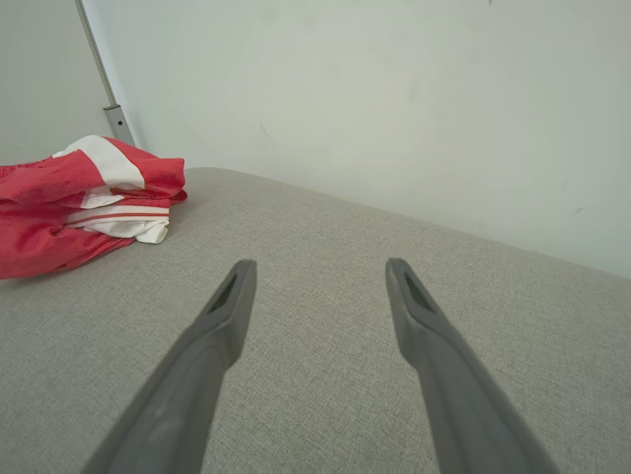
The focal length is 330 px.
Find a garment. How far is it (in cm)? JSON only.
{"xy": [70, 205], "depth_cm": 32.4}
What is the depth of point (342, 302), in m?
0.28
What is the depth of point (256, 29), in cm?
55.8
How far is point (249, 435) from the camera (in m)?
0.20
